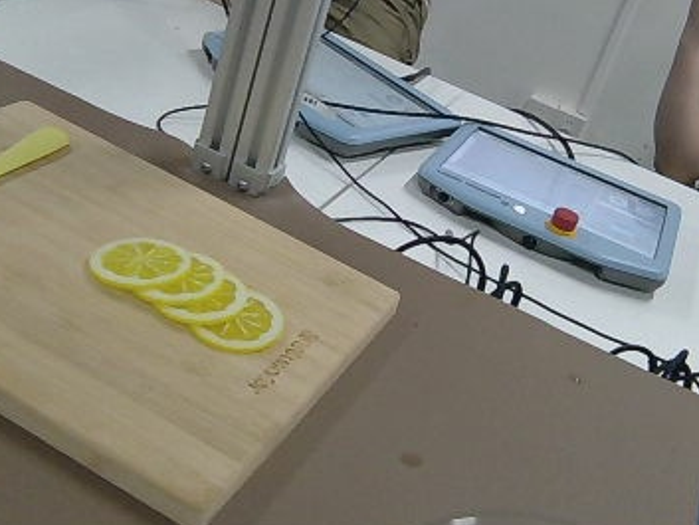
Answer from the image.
depth from camera for point (646,179)
Answer:
Somewhere near 124.6 centimetres.
Determine whether point (357,0) is positioned at a distance of less than 310 centimetres from the camera. (yes/no)
Answer:
Yes.
Out of point (533,335) and point (204,62), which one is the farther away?
Answer:
I'd go with point (204,62).
